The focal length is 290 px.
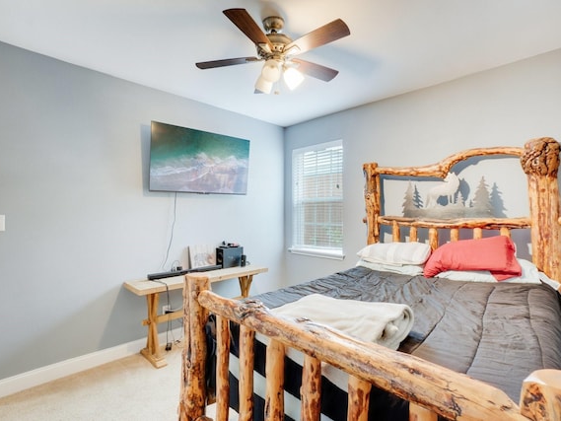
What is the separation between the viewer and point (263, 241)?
3.91m

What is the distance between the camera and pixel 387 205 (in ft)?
10.1

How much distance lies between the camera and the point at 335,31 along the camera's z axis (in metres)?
1.57

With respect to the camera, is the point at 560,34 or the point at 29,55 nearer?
the point at 560,34

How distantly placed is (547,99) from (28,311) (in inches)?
168

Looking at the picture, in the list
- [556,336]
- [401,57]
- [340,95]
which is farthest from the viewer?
[340,95]

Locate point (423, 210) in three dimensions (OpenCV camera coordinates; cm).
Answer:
(132, 0, 265)

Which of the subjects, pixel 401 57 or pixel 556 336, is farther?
pixel 401 57

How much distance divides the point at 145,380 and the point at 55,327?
838 millimetres

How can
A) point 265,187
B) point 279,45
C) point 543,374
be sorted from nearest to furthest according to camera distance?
point 543,374, point 279,45, point 265,187

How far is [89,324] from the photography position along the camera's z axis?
2581 millimetres

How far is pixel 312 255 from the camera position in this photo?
379cm

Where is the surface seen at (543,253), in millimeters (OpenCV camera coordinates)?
(1853, 305, 1990)

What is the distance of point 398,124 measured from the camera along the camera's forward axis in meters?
3.01

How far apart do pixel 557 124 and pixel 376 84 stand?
4.72 ft

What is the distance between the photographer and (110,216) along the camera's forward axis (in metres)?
2.72

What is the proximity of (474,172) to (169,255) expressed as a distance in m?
3.01

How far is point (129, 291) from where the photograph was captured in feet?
9.17

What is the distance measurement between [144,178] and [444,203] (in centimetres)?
285

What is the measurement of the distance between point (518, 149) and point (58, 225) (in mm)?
3662

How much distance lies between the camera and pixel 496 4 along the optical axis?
5.46ft

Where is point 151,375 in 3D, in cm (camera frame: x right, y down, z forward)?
(-103, 132, 241)

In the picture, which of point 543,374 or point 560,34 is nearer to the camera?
point 543,374
